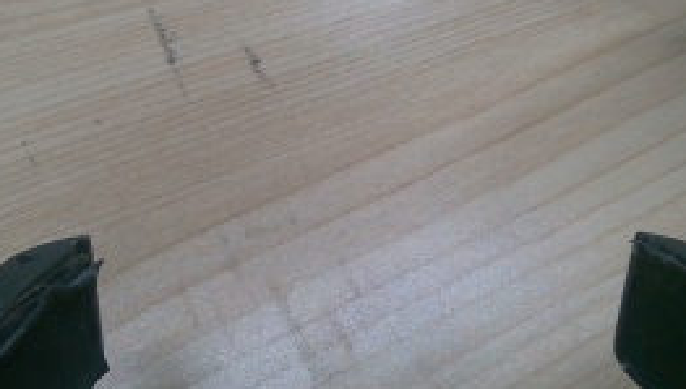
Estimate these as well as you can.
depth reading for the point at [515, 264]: 13.5 cm
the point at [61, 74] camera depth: 15.2 cm
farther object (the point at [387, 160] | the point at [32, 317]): the point at [387, 160]
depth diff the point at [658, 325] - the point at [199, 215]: -5.2 cm
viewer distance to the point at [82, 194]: 13.4 cm
